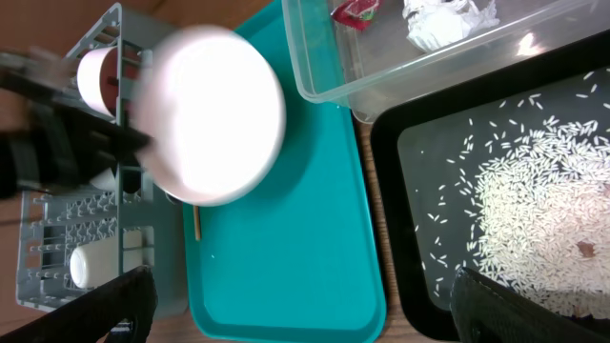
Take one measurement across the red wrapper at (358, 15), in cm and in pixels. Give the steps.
Real span: about 4.2 cm
Endpoints: (332, 15), (373, 15)
Span in the image = 373 - 332 = 41 px
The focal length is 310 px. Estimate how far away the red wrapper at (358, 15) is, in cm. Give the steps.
Distance from the camera = focal length * real span / span in the image = 310 * 4.2 / 41 = 31.8 cm
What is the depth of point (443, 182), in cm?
26.9
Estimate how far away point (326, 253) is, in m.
0.332
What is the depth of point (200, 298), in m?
0.448
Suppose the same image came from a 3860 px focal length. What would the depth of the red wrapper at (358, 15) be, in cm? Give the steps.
Distance from the camera = focal length * real span / span in the image = 3860 * 4.2 / 41 = 395.4 cm
